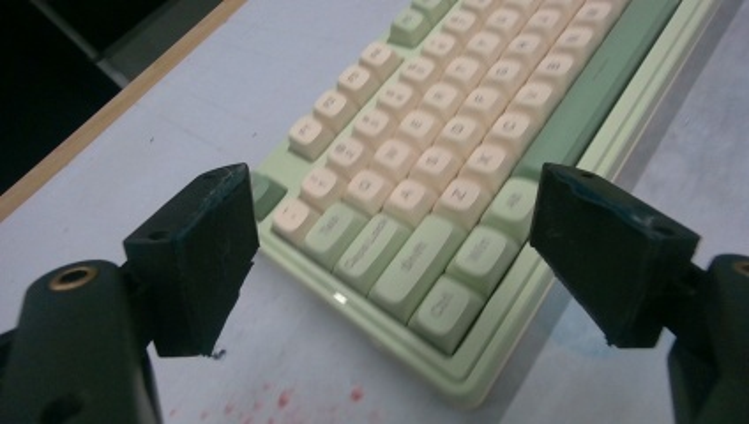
the Ctrl key at pixel (451, 306) - width:
0.6 inches
closer to camera (the Ctrl key at pixel (451, 306) vs the green spacebar at pixel (566, 136)):
The Ctrl key
